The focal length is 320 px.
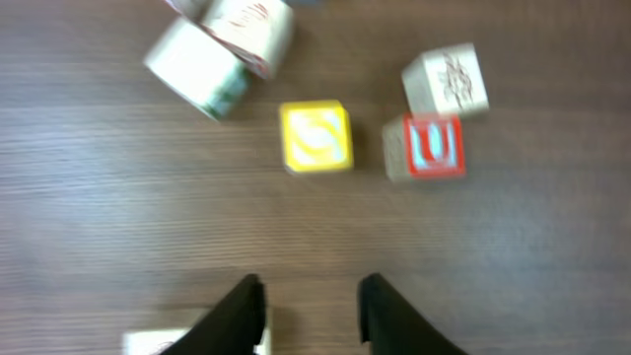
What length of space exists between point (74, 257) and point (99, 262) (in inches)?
0.50

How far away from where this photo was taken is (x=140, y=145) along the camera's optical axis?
6.83 inches

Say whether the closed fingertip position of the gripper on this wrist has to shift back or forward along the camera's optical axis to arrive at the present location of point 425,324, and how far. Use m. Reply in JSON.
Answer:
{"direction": "back", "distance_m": 0.031}

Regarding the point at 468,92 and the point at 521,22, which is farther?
the point at 521,22

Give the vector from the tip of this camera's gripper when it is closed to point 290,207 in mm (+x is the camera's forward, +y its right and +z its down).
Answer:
(85, -13, -17)

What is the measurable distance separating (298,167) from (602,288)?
0.20 meters

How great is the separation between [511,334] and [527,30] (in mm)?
189

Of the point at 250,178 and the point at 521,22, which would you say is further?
the point at 521,22

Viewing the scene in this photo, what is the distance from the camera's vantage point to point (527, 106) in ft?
0.65

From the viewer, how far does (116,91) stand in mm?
174

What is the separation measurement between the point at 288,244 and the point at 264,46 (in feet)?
0.34

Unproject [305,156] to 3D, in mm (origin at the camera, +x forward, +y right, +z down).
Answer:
(152, -5, -10)

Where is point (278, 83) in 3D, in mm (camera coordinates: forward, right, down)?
(183, -21, -54)

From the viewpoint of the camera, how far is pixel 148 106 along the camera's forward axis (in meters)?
0.17

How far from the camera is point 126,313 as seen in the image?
0.552 ft

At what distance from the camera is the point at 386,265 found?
18.4cm

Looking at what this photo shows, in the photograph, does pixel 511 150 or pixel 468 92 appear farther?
pixel 511 150

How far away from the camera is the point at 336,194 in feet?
0.60

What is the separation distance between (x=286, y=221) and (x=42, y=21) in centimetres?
17.1

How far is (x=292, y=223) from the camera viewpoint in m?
0.18

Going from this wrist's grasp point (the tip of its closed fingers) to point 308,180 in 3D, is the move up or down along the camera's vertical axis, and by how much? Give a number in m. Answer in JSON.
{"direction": "up", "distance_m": 0.032}

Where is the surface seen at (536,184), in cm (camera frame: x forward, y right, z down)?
(19.6, 13.7, 0.4)

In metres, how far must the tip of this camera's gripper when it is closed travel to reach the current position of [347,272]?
0.09

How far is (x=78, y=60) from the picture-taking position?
17.3 cm

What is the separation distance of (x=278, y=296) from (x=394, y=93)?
0.13 meters
